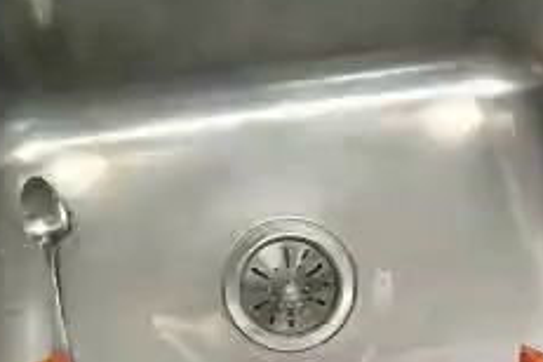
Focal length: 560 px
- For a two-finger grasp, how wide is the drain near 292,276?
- Edge to edge, the drain near 292,276 spans 0.111 m.
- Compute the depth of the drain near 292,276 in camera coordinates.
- The estimated depth of the drain near 292,276 from the camera is 0.486 m.
